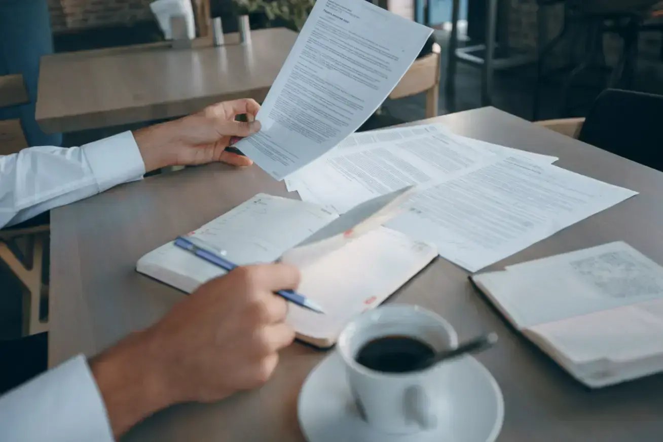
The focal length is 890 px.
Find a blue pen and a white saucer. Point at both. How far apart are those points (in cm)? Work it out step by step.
Blue pen: pixel (229, 265), depth ≈ 77.3 cm
White saucer: pixel (348, 426), depth ≈ 61.2 cm
Gap across the image ≈ 14.3 cm
Depth gap = 77.3 - 61.2 = 16.1 cm
Straight-line distance = √(gap across the image² + depth gap²) = √(14.3² + 16.1²) = 21.5 cm
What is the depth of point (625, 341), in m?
0.648
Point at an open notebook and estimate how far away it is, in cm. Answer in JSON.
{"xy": [311, 246], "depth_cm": 72.8}
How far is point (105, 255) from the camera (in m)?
0.833
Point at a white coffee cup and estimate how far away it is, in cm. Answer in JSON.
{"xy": [398, 388], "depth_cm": 58.0}
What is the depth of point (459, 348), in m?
0.587
